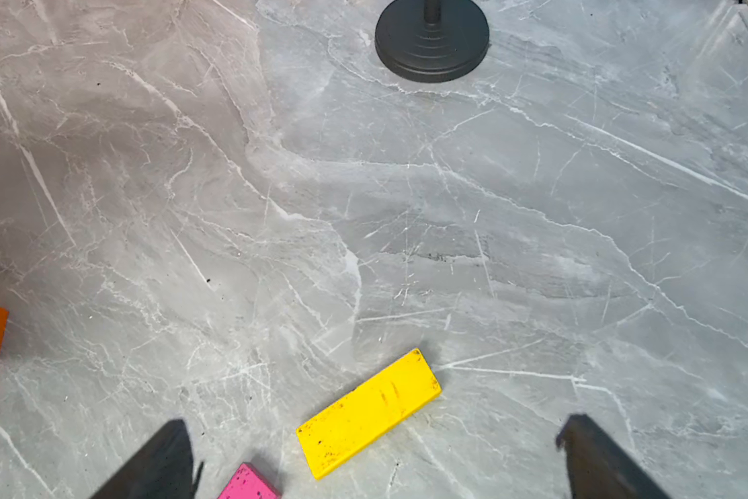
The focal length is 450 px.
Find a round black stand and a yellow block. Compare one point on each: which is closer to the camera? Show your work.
Round black stand: pixel (431, 53), depth ≈ 43.1 cm
Yellow block: pixel (337, 434), depth ≈ 27.6 cm
Compare the depths: 27.6 < 43.1
Closer: yellow block
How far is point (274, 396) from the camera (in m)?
0.303
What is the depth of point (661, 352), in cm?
30.1
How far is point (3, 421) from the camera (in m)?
0.306
